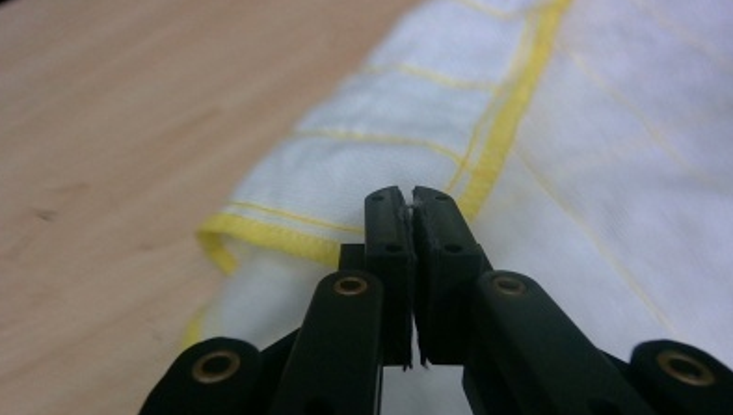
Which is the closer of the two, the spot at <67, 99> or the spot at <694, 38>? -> the spot at <694, 38>
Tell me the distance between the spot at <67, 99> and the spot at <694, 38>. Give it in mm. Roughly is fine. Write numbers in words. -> three hundred eleven millimetres
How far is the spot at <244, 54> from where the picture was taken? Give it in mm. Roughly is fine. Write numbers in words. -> two hundred fifteen millimetres
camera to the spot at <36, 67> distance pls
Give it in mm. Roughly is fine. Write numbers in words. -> two hundred forty-three millimetres
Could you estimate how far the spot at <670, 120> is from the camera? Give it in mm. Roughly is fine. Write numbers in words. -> one hundred fifty-five millimetres
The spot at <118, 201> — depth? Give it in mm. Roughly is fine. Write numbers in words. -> one hundred eighty-four millimetres
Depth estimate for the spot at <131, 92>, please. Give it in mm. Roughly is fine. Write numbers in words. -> two hundred eighteen millimetres
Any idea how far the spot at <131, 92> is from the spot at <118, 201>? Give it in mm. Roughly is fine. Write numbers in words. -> seventy millimetres
